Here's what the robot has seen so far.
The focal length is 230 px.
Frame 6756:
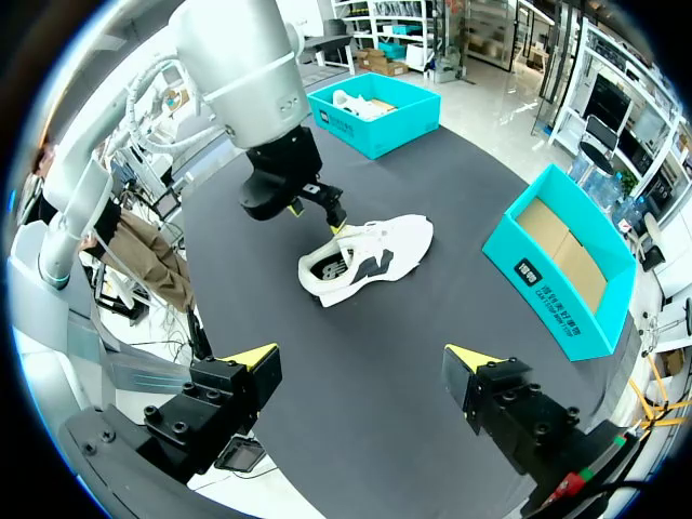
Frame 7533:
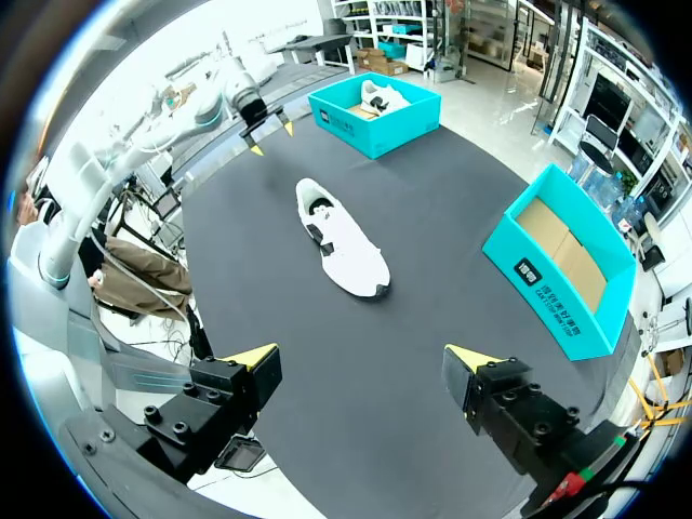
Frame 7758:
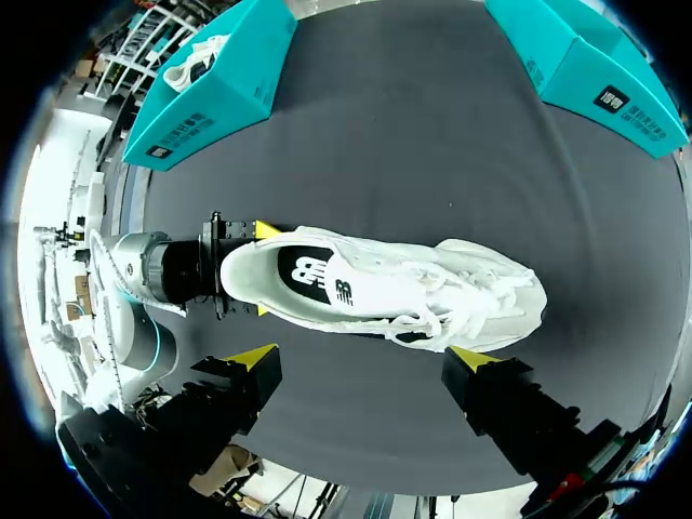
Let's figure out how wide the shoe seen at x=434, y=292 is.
0.069 m
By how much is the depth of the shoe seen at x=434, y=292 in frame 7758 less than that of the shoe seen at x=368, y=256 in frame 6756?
0.258 m
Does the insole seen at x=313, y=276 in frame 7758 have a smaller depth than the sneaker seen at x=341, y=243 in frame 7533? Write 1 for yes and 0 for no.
1
